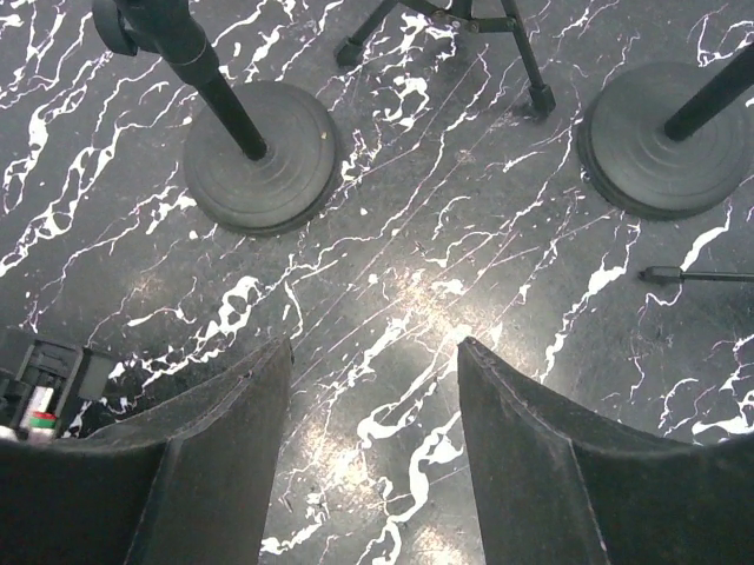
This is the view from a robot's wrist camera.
Where is the tripod stand at [490, 24] left-right relative to the gripper fingers, and how far? Answer in inches. Count left as positive.
=> -3.0
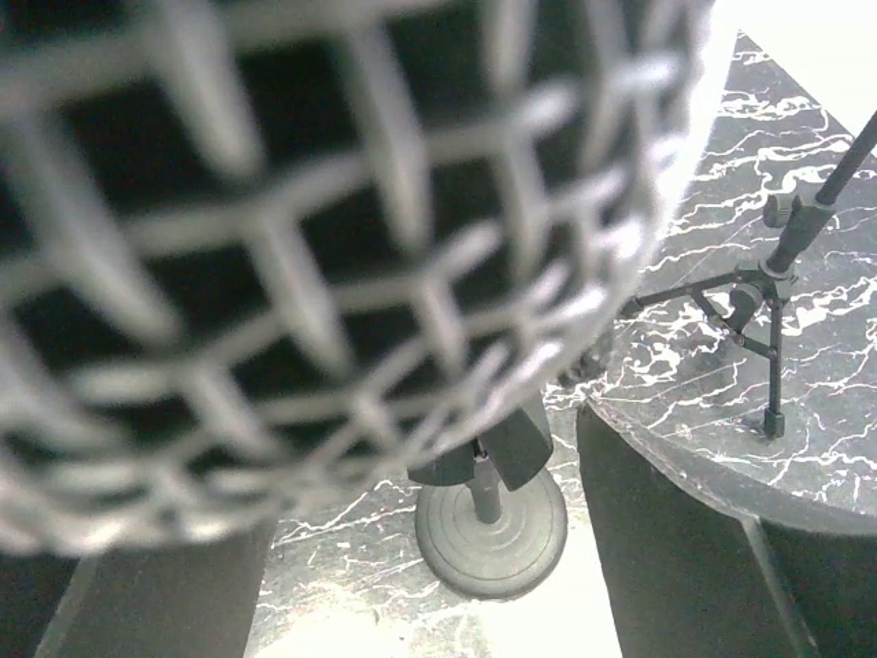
Where is the tripod at [802, 213] left-right relative to the gripper fingers, and how far? Answer in inches. Positive means left.
=> -8.7
